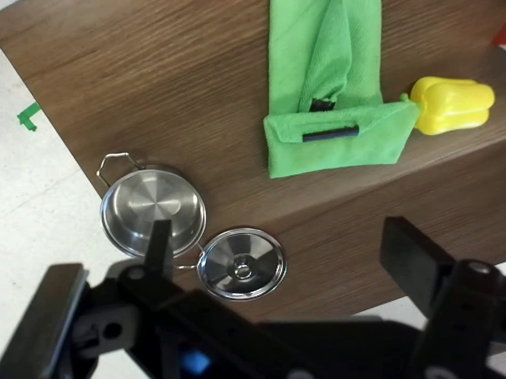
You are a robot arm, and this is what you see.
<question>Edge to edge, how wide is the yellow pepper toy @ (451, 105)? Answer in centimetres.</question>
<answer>about 5.6 cm</answer>
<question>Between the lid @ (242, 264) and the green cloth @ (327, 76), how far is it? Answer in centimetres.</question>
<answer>about 21.7 cm</answer>
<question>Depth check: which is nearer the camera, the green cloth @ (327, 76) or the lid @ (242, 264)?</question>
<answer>the green cloth</answer>
